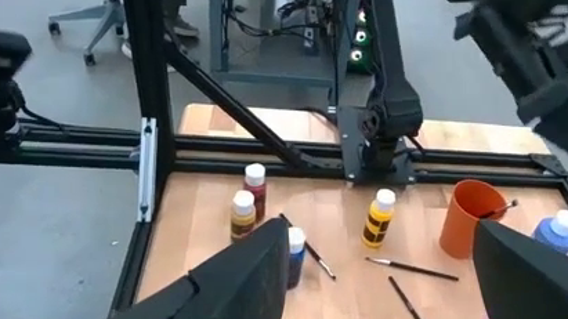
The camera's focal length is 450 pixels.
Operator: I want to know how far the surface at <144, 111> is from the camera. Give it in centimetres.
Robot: Roughly 68.5 cm.
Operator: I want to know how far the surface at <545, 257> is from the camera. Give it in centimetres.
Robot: Roughly 7.7 cm.
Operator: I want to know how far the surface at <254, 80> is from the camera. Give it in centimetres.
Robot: Roughly 215.3 cm.
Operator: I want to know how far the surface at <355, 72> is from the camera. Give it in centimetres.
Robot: Roughly 253.8 cm.
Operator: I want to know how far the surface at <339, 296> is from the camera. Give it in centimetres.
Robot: Roughly 61.3 cm.
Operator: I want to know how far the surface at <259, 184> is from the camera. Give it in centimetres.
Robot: Roughly 64.7 cm.
